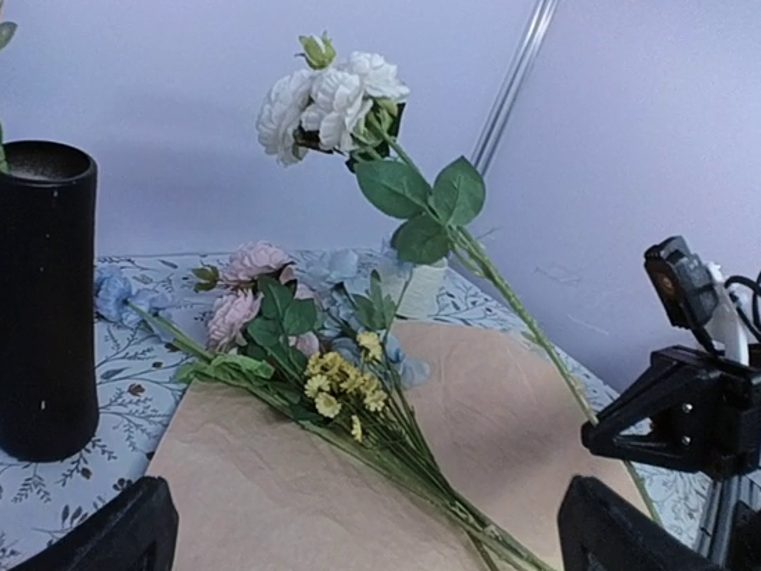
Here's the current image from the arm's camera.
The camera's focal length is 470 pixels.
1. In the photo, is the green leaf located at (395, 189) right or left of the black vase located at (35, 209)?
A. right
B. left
A.
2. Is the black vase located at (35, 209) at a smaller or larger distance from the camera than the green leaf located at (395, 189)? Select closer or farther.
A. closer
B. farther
A.
